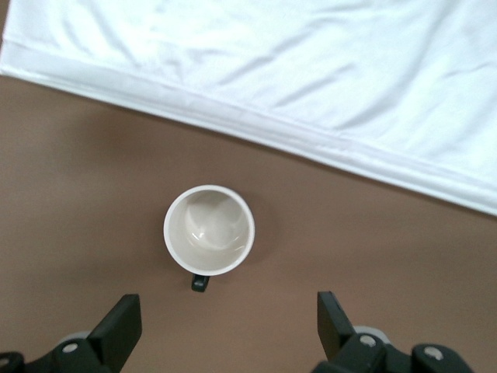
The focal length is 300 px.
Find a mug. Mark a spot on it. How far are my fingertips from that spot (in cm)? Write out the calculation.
Where the fingertips would meet: pixel (230, 297), depth ≈ 16.4 cm
Mug: pixel (210, 225), depth ≈ 38.7 cm
Forward = object depth - fingertip depth = 38.7 - 16.4 = 22.3 cm
Right of the fingertips ≈ -4.1 cm
Down from the fingertips ≈ -1.1 cm
Distance = √(forward² + right² + down²) = √(22.3² + (-4.1)² + (-1.1)²) = 22.7 cm
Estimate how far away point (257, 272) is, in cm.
39.8
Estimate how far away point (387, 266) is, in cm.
39.7
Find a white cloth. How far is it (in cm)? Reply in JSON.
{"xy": [377, 89], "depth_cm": 38.8}
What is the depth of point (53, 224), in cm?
39.6
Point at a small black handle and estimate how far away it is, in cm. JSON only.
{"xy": [199, 281], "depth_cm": 36.0}
